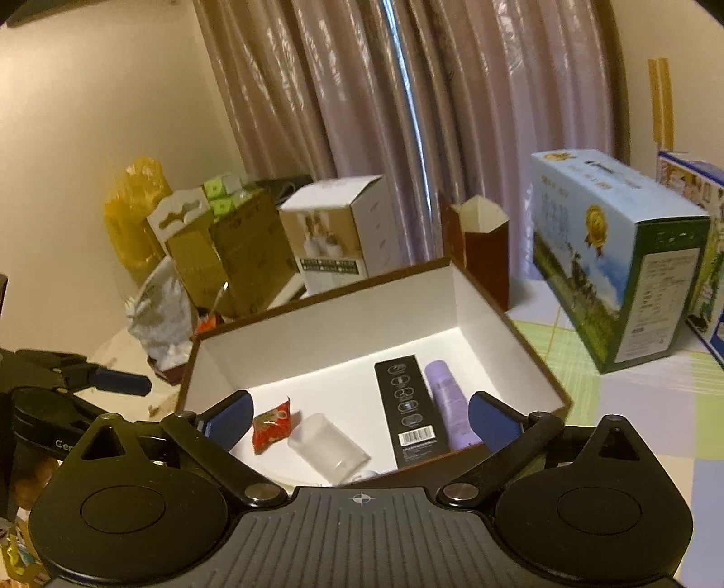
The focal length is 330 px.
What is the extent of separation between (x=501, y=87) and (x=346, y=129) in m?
0.671

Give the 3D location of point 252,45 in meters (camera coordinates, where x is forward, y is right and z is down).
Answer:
(1.201, -0.529, -1.302)

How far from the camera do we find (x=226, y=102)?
57.29 inches

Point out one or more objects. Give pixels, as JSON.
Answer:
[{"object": "lilac tube", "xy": [447, 409]}]

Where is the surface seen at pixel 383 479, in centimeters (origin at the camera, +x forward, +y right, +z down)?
(20.3, 1.4, 10.9)

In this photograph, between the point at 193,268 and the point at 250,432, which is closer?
the point at 250,432

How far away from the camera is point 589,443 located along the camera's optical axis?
6.5cm

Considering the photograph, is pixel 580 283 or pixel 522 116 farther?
pixel 522 116

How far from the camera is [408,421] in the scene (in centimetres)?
27.3

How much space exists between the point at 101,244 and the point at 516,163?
1.769 metres

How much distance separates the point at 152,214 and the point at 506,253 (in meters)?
1.310

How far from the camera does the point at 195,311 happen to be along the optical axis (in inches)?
42.96

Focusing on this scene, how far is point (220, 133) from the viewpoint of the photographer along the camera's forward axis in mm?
1596

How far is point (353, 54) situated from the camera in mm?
1081

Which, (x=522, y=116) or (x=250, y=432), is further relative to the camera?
(x=522, y=116)

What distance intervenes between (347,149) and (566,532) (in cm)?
151.1

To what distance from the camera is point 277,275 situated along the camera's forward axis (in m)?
1.326

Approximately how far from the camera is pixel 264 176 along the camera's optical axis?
1.716m
